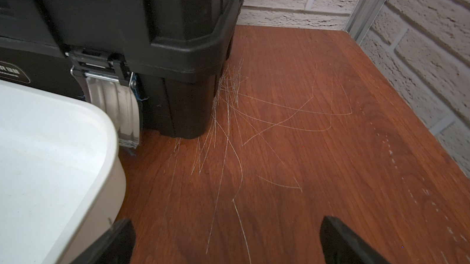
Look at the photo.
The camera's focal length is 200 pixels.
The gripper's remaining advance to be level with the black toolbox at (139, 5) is 5.4 cm.
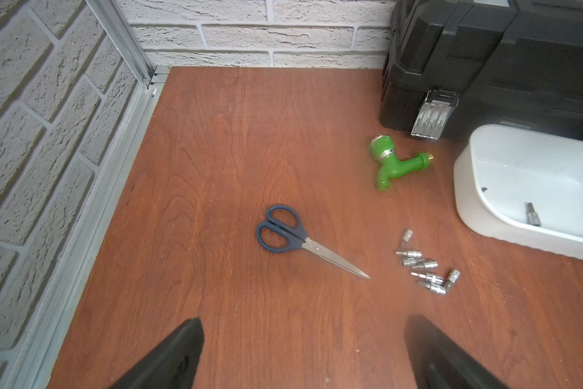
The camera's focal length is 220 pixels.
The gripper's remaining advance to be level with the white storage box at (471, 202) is 20.4 cm.
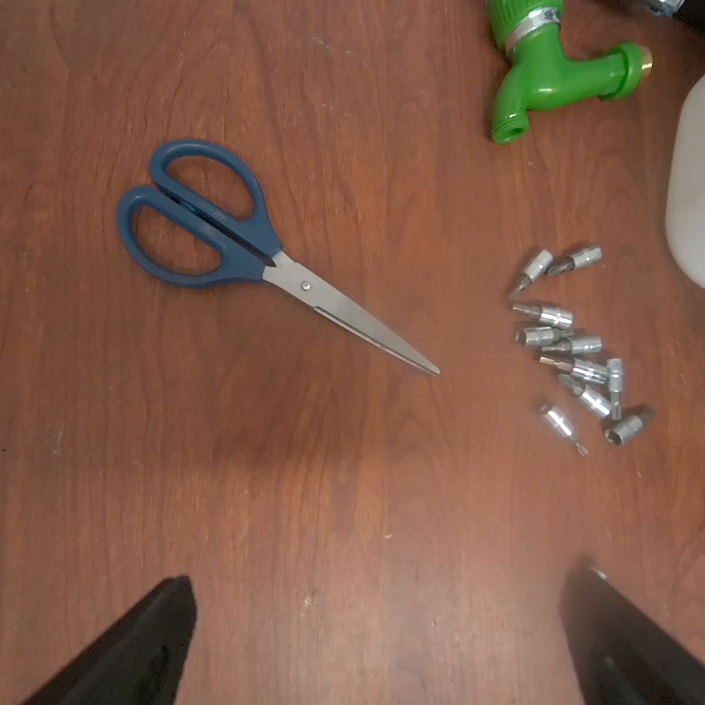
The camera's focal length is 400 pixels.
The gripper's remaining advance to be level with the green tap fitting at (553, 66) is 20.0 cm.
